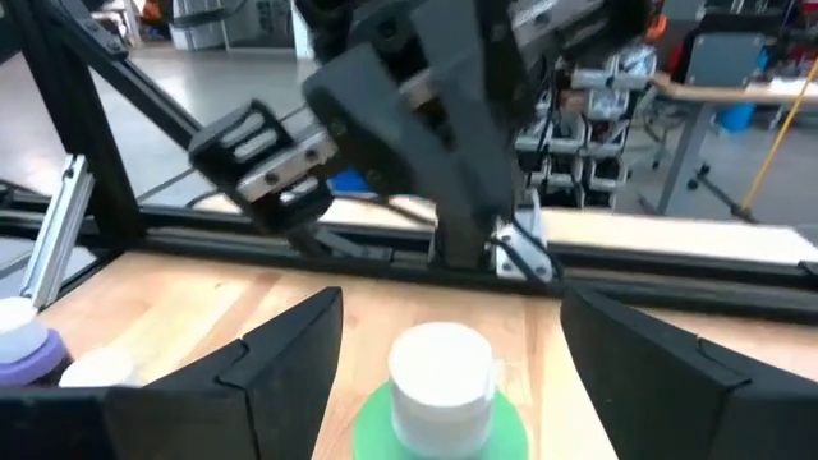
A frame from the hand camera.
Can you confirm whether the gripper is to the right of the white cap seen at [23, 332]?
yes
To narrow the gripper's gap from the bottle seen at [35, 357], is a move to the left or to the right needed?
left
